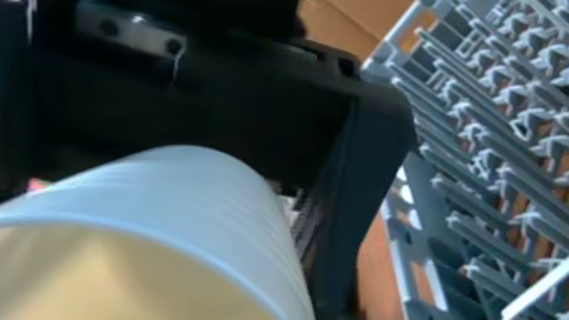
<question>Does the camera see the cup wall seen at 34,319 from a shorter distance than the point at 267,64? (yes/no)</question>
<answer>yes</answer>
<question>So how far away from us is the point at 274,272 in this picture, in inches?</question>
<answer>roughly 3.1 in</answer>
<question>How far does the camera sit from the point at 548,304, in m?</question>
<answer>roughly 0.292 m</answer>
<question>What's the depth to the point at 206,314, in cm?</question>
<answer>roughly 12.5 cm</answer>
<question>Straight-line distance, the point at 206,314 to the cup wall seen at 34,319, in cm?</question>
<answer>roughly 3.6 cm</answer>
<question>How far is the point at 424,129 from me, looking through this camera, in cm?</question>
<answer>roughly 55.8 cm</answer>
